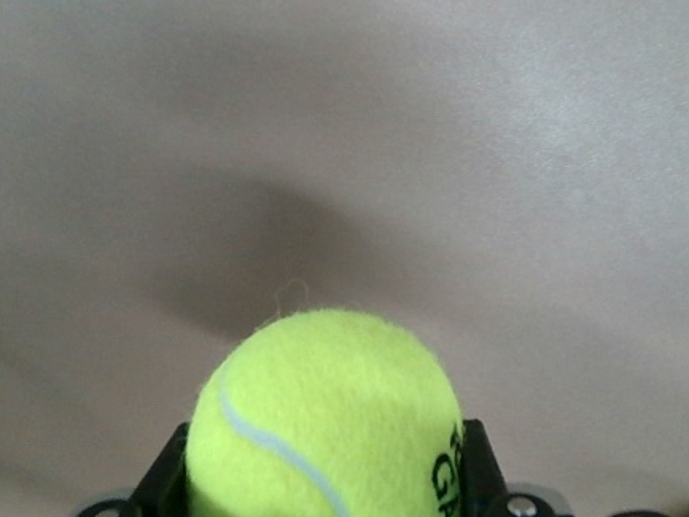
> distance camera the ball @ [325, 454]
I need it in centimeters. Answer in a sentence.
From the viewpoint of this photo, the ball @ [325, 454] is 11.7 centimeters away.
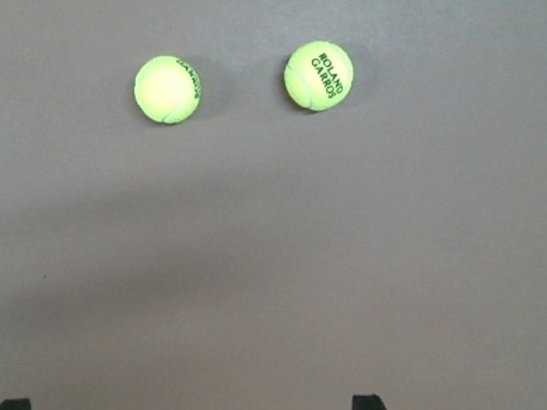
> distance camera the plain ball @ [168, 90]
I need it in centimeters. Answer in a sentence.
From the viewpoint of this photo, the plain ball @ [168, 90] is 52.5 centimeters away.
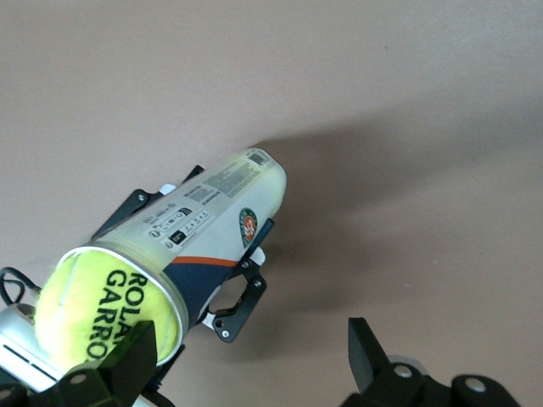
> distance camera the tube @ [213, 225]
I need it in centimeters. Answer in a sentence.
From the viewpoint of this photo, the tube @ [213, 225] is 18.1 centimeters away.
